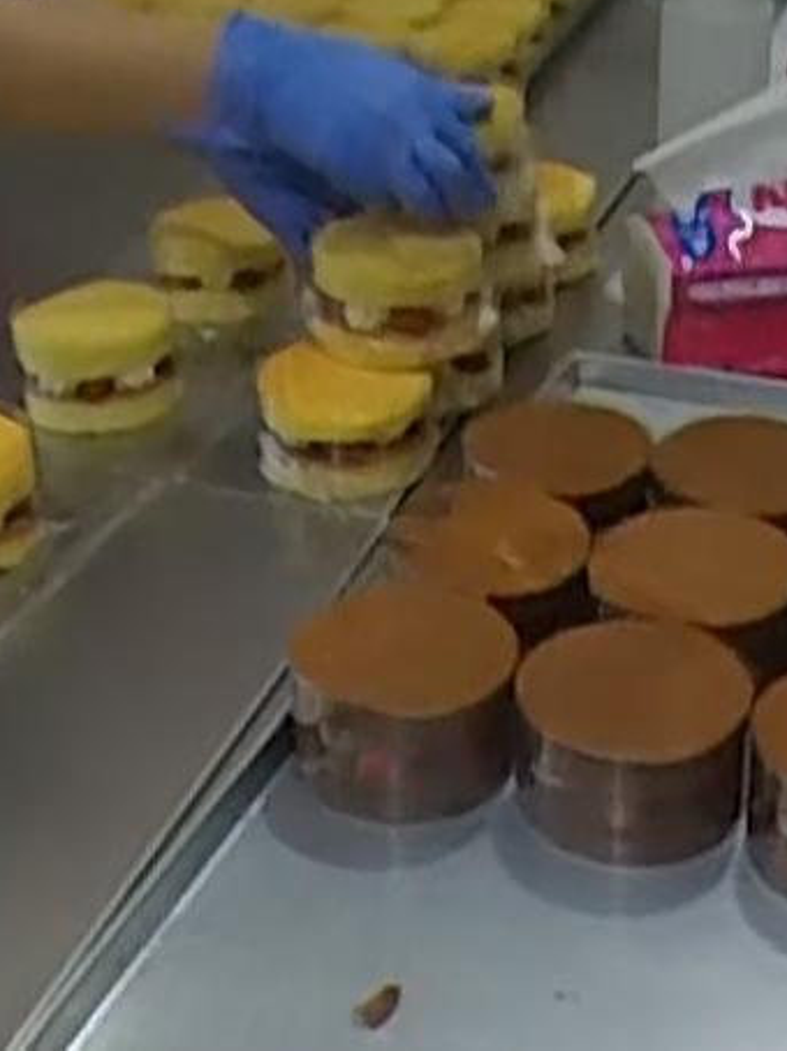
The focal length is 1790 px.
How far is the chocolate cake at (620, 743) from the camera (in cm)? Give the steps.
Edges: (634, 619), (634, 867)
Actual size ≈ 10.5 cm
Size in pixels = 867 - 619 = 248 px
Distance = focal length × actual size / size in pixels = 1790 × 10.5 / 248 = 75.8 cm
